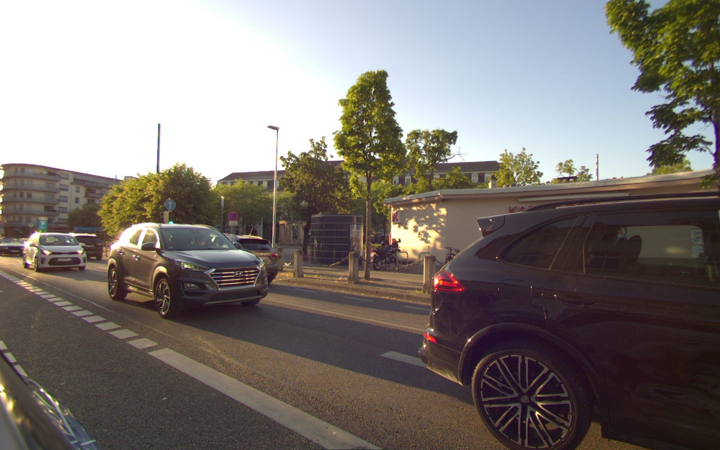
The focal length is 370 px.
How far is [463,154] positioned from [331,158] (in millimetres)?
9793

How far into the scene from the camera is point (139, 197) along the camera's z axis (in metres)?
31.9

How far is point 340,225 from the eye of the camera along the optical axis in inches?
772

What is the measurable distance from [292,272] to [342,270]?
7.60 ft

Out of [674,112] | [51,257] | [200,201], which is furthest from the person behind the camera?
[200,201]

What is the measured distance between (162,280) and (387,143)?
8.21 meters

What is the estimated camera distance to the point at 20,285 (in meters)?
10.8

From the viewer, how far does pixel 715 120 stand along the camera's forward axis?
7730 mm

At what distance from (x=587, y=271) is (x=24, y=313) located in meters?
8.89

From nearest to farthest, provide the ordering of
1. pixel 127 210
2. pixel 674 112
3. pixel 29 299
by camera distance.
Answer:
1. pixel 674 112
2. pixel 29 299
3. pixel 127 210

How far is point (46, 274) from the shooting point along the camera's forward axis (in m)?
14.0

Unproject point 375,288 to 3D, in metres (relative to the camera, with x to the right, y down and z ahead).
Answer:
(0.64, 1.93, 11.56)

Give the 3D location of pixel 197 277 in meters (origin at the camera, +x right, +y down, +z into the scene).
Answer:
(-2.58, 0.85, 6.14)

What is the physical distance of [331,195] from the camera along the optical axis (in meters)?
23.5

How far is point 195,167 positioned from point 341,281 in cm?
2374

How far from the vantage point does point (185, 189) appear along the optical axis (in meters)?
30.4

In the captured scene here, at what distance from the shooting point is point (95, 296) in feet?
28.7

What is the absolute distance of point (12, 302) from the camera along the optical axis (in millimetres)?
7934

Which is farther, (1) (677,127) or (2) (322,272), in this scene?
(2) (322,272)

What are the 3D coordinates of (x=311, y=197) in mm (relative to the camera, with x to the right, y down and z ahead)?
(-2719, -1636, 23566)

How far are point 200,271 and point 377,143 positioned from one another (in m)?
7.73

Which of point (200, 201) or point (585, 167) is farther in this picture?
point (585, 167)

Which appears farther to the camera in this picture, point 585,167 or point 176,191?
point 585,167
